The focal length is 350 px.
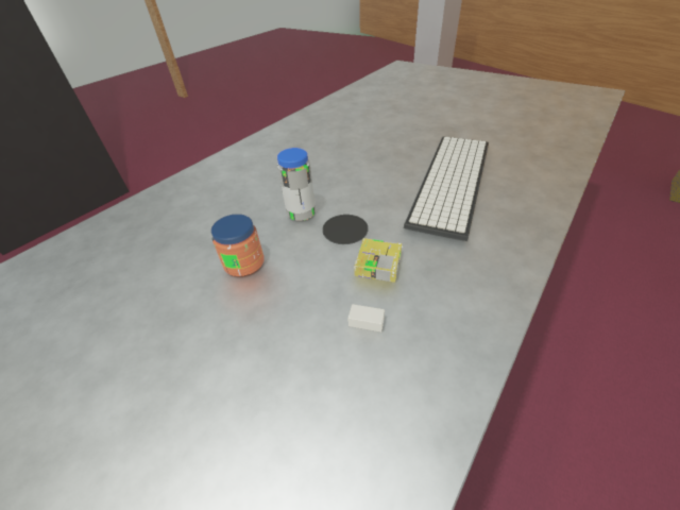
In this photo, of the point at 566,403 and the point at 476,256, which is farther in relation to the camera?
the point at 566,403

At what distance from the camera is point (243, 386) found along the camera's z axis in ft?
1.615

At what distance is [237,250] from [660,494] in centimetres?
123.8

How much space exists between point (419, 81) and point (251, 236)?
3.771 feet

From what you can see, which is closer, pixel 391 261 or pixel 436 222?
pixel 391 261

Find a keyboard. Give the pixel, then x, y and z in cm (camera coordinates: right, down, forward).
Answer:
(449, 189), at (25.4, -15.1, 79.6)

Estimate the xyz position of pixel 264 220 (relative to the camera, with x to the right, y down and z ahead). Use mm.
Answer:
(-171, -78, 776)

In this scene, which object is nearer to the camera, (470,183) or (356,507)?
(356,507)

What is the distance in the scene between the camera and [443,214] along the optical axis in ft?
2.398

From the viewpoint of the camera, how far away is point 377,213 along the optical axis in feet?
2.540

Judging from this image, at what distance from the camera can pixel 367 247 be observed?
0.654 m

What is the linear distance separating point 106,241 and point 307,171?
0.466 meters

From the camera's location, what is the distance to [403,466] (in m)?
0.408

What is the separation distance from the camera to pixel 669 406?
1063 millimetres

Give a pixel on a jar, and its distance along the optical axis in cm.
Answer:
[296, 183], 69.6 cm

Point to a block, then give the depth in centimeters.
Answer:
(367, 318), 53.9 centimeters

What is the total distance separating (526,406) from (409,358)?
2.685 ft

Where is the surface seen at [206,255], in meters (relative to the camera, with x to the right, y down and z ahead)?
(-0.270, 0.001, 0.700)

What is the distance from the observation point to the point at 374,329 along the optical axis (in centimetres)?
54.6

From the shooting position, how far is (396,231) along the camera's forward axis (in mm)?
725
